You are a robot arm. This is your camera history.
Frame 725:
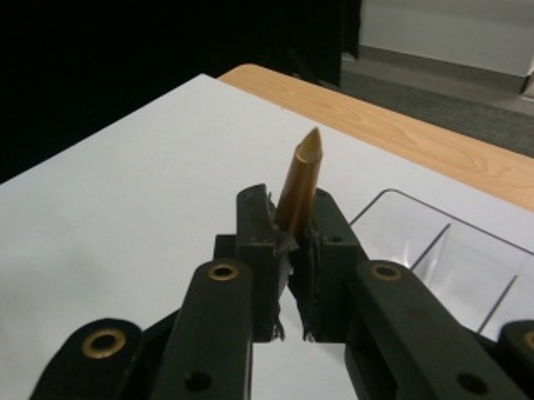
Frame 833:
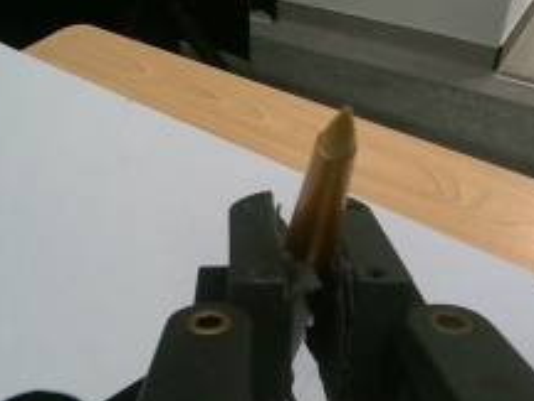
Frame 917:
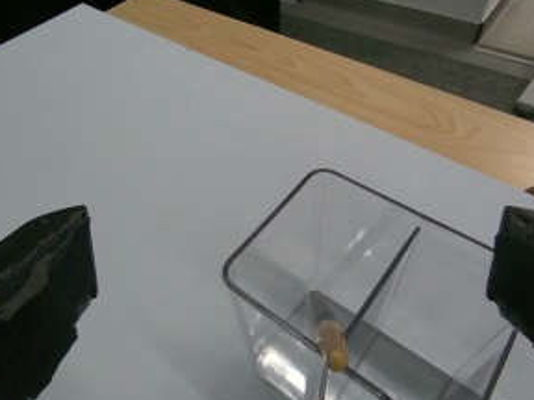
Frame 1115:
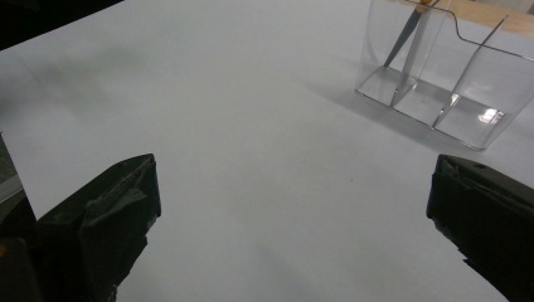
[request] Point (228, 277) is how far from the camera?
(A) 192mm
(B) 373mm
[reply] A
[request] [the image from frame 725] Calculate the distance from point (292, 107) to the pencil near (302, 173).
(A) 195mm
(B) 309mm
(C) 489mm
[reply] C
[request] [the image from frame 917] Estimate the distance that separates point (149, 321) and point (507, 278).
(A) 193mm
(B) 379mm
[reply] A
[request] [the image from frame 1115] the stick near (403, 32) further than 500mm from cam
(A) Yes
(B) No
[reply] B
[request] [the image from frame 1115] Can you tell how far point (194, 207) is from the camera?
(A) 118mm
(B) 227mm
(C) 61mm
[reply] B
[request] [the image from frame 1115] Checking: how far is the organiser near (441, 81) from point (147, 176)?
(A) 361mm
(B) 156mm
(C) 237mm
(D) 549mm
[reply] C
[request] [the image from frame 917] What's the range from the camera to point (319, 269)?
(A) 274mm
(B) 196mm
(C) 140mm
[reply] B
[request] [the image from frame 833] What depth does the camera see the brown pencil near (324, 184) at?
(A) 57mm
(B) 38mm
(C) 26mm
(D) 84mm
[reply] D
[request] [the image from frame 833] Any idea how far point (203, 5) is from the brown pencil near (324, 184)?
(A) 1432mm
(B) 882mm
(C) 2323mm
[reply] A
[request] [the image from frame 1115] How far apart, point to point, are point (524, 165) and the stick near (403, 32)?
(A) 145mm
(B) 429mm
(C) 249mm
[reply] A
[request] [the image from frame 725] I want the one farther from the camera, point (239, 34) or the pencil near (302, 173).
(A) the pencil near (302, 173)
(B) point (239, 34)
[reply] B
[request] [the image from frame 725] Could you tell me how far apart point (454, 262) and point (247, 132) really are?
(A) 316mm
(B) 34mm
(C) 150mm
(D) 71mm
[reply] A
